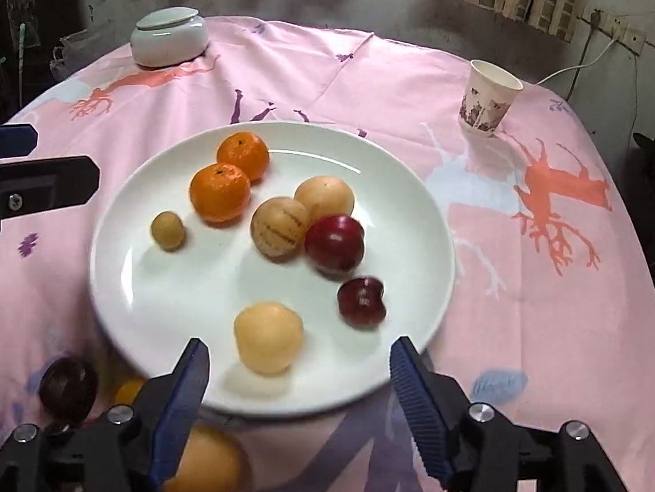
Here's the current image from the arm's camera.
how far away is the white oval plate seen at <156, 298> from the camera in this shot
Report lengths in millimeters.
224 millimeters

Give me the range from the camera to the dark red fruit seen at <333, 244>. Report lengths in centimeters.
21.8 centimeters

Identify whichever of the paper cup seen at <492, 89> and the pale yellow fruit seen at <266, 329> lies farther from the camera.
the paper cup

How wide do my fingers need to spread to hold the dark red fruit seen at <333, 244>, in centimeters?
3.8 centimeters

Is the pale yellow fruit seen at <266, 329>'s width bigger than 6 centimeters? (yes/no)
no

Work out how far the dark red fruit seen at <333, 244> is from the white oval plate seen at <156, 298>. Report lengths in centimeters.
12.4 centimeters

